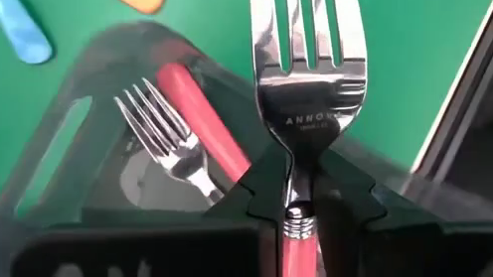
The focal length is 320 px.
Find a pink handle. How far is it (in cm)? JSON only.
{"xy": [179, 87], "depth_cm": 18.3}
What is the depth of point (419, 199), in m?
0.219
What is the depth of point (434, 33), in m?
0.218
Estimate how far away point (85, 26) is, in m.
0.186
